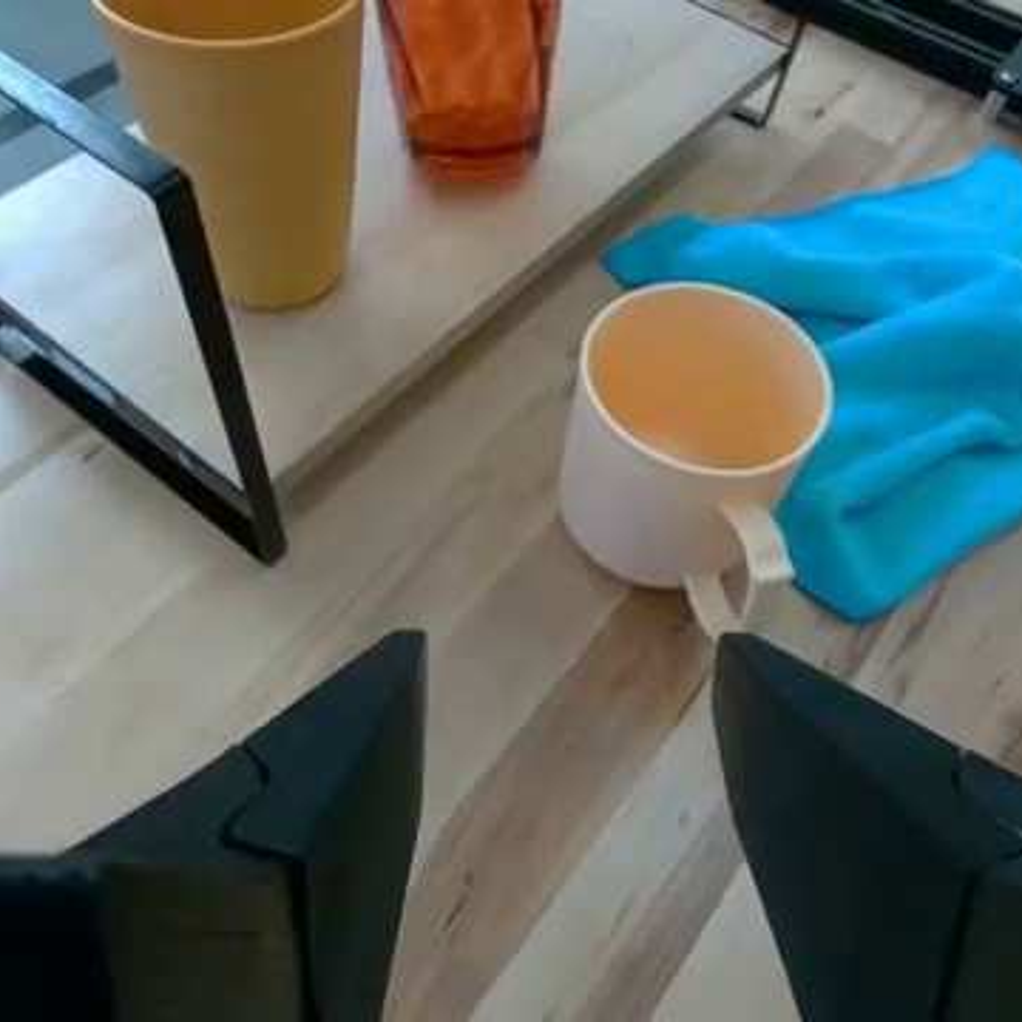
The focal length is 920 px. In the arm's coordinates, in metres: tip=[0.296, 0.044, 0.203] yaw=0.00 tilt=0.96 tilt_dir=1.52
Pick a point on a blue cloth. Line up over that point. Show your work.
Blue cloth: pixel (997, 359)
Going straight down, the gripper lands at: (487, 977)
Error right in the picture ≈ 0.226 m
Error up in the picture ≈ 0.248 m
Picture right, in the arm's axes = (cos(yaw), sin(yaw)) = (cos(0.00), sin(0.00)) = (1.000, 0.000)
Picture up, in the arm's axes = (-sin(yaw), cos(yaw)) = (0.000, 1.000)
Move = error right × picture right + error up × picture up = 0.226 × (1.000, 0.000) + 0.248 × (0.000, 1.000) = (0.226, 0.248) m
Goal = tip + move = (0.296, 0.044) + (0.226, 0.248) = (0.522, 0.292) m
Length of the move = √(0.226² + 0.248²) = 0.336 m
Already lined up (within 0.02 m)? 0.336 ≥ 0.02, so no
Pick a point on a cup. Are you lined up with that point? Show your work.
Cup: pixel (702, 401)
Going straight down, the gripper lands at: (487, 977)
Error right in the picture ≈ 0.082 m
Error up in the picture ≈ 0.201 m
Picture right, in the arm's axes = (cos(yaw), sin(yaw)) = (cos(0.00), sin(0.00)) = (1.000, 0.000)
Picture up, in the arm's axes = (-sin(yaw), cos(yaw)) = (0.000, 1.000)
Move = error right × picture right + error up × picture up = 0.082 × (1.000, 0.000) + 0.201 × (0.000, 1.000) = (0.082, 0.201) m
Goal = tip + move = (0.296, 0.044) + (0.082, 0.201) = (0.378, 0.245) m
Length of the move = √(0.082² + 0.201²) = 0.217 m
Lined up (within 0.02 m)? 0.217 ≥ 0.02, so no
